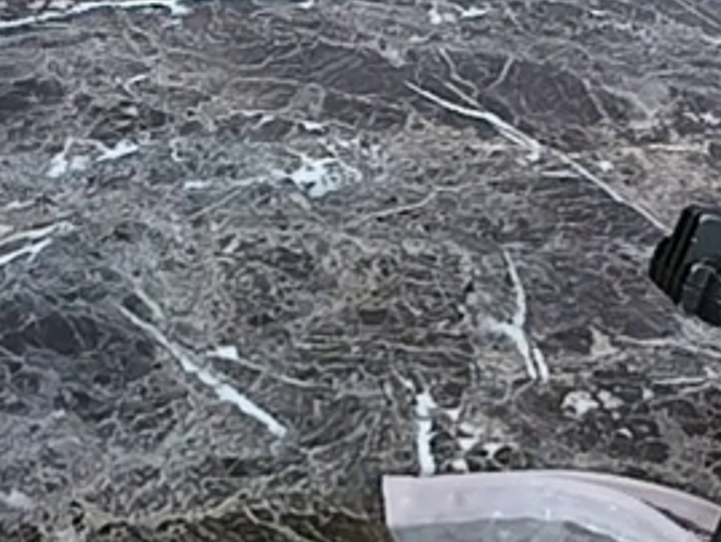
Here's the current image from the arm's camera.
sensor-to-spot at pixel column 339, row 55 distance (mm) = 497
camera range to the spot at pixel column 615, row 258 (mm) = 432
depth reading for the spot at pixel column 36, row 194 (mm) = 390
